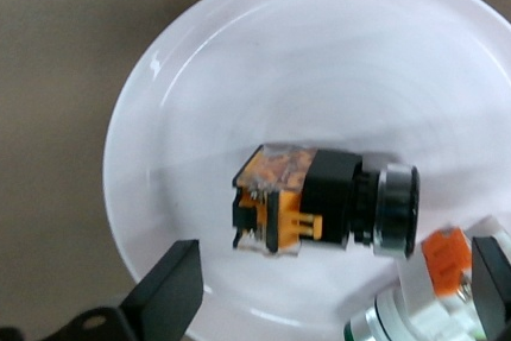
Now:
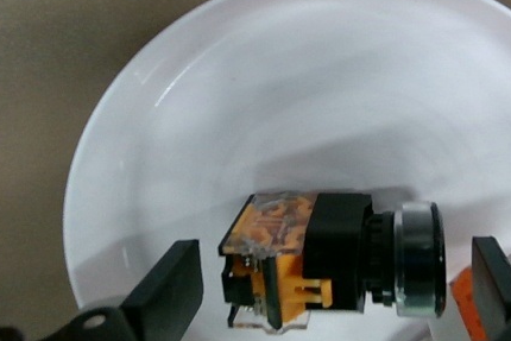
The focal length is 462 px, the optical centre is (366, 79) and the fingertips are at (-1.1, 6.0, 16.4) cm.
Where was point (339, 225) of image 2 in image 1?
[334, 175]
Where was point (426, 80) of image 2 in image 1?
[419, 63]
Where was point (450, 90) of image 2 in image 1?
[439, 75]
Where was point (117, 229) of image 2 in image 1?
[147, 162]
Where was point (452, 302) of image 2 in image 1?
[420, 256]
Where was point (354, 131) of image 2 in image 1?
[353, 101]
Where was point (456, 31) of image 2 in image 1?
[450, 25]
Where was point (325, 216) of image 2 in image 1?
[321, 168]
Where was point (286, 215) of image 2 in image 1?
[290, 163]
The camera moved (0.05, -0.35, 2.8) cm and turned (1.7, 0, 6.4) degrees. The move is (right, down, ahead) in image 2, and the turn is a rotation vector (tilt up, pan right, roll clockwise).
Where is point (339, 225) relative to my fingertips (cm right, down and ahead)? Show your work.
In image 1: (334, 175)
Lens distortion: small
Without the rotation = (334, 175) rotated by (-1.7, 0, -6.4) degrees = (346, 192)
Parallax in y = 192 − 225 = -33 px
Pixels from centre = 192 − 79 = 113 px
Depth = (focal length × move down − pixels from centre × move ahead) / parallax = (462 × (-0.35) − 113 × 2.8) / (-33) = (-161.7 − 316.4) / (-33) = -478.1 / (-33) = 14.5 cm
Right of the camera = (x − centre x) × depth / focal length = (339 − 366) × 14.5 / 462 = -0.8 cm
Down from the camera = (y − centre y) × depth / focal length = (225 − 79) × 14.5 / 462 = 4.6 cm
Offset = (right, down, depth) − fingertips = (-0.8, 4.6, 14.5) − (-1.1, 6.0, 16.4) = (0.3, -1.4, -1.9) cm
If I closed now, would that point be between the fingertips? maybe
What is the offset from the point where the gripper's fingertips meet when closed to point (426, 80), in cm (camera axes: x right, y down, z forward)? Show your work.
In image 1: (419, 63)
Lens distortion: small
Without the rotation = (419, 63) rotated by (-1.7, 0, -6.4) degrees = (418, 71)
Parallax in y = 71 − 80 = -9 px, too small to triangulate
Depth ≈ 16.0 cm
Right of the camera = (x − centre x) × depth / focal length = (426 − 366) × 16.0 / 462 = 2.1 cm
Down from the camera = (y − centre y) × depth / focal length = (80 − 79) × 16.0 / 462 = 0.0 cm
Offset = (right, down, depth) − fingertips = (2.1, 0.0, 16.0) − (-1.1, 6.0, 16.4) = (3.2, -6.0, -0.4) cm
If I closed now, would that point be between the fingertips? no
